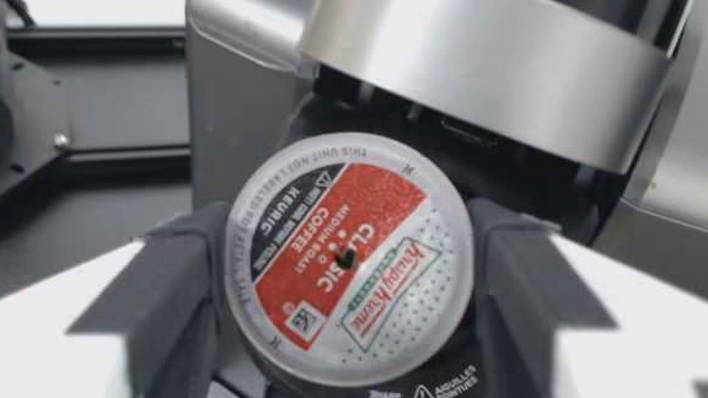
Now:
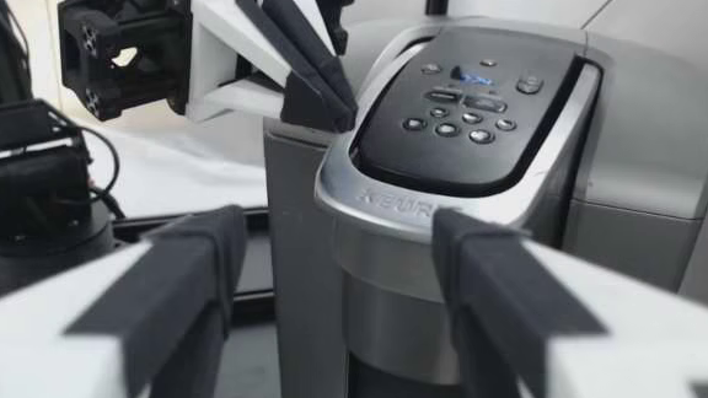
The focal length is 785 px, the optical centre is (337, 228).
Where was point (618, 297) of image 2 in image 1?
on the gripper
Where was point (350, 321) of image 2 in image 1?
hidden
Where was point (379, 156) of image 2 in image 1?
hidden
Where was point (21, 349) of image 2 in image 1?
on the gripper
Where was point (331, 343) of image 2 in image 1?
hidden
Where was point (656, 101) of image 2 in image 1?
out of view
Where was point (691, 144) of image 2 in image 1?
out of view
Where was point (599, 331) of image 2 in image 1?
on the gripper
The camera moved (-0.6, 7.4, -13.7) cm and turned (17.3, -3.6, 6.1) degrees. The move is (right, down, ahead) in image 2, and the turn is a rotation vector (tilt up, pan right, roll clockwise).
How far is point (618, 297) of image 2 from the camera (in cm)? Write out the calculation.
Match in image 1: it moves with the camera, so can't triangulate
Estimated depth: about 7.9 cm
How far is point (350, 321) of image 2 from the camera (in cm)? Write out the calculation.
Match in image 1: hidden, so can't triangulate
Estimated depth: about 38.6 cm
